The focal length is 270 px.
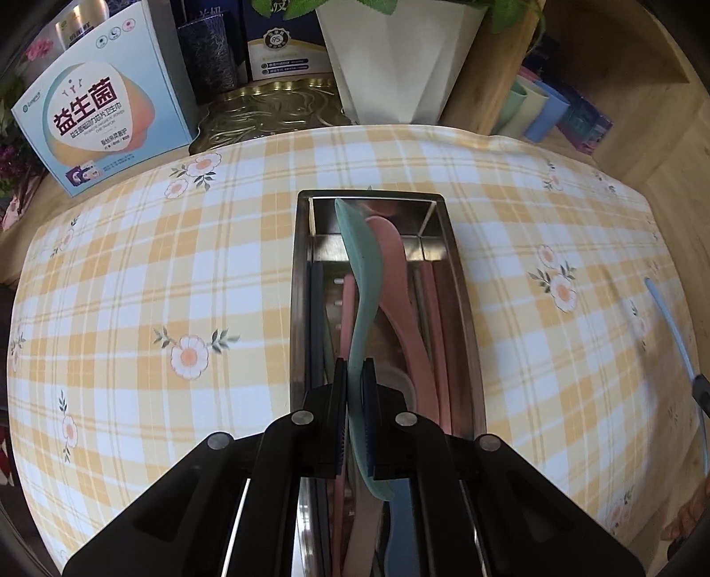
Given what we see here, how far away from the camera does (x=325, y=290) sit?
0.583 ft

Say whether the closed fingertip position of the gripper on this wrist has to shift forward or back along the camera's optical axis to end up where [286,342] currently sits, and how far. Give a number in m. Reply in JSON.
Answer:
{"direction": "forward", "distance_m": 0.035}

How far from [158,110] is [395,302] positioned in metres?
0.36

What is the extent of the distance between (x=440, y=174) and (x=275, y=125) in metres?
0.22

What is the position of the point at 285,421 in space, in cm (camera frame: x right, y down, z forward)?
(-2.1, 3.9, 7.5)

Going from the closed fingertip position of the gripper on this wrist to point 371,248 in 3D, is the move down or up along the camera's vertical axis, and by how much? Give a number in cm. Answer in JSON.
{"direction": "up", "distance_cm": 5.9}

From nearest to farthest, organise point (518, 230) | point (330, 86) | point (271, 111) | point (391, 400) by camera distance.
point (391, 400) → point (518, 230) → point (271, 111) → point (330, 86)

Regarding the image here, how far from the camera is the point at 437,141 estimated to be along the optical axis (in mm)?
245

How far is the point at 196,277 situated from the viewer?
0.586 ft

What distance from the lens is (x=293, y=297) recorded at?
136mm

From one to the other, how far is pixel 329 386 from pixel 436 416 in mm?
76

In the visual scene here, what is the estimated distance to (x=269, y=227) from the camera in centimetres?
19.8

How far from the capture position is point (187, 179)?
8.57 inches

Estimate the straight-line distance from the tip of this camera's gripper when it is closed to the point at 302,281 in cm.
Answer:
5.1

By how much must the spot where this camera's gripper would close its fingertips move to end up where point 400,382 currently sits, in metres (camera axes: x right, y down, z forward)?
(0.025, 0.012, 0.009)

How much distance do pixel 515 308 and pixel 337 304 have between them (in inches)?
5.37

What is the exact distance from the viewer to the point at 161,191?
0.21 metres

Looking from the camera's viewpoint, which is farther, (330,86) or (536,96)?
(330,86)

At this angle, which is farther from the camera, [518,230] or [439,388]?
[518,230]

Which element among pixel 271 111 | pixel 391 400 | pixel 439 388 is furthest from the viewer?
pixel 271 111

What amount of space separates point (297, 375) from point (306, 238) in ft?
0.25

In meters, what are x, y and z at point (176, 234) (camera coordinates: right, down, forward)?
(-0.149, -0.051, 0.192)

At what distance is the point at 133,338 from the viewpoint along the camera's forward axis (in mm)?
156

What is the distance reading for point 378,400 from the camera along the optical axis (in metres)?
0.09

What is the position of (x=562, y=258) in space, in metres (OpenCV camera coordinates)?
(0.208, -0.037, 0.212)

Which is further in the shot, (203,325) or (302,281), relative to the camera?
(203,325)
